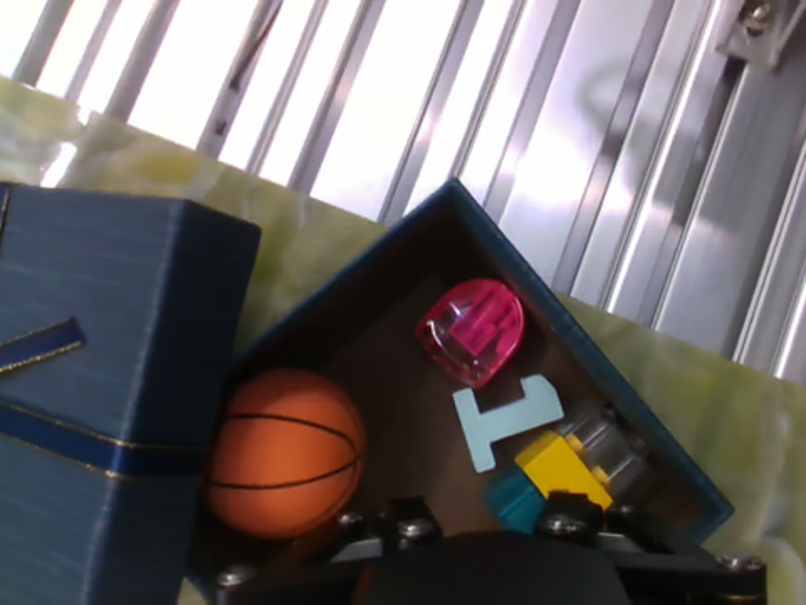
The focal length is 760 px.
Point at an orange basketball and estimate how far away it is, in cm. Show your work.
Pixel: (286, 471)
Edge pixels: (262, 536), (316, 375)
Apparent size = √((316 - 262)² + (536 - 375)²) = 170 px
True size ≈ 5.7 cm
Distance from the camera = focal length · true size / apparent size = 760 · 5.7 / 170 = 25.5 cm
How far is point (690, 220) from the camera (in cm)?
33.5
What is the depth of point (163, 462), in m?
0.223
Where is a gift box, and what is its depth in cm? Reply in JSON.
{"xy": [106, 276], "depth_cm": 22.2}
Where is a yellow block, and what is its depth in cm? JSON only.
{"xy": [558, 473], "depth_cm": 28.9}
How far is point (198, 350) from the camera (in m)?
0.230
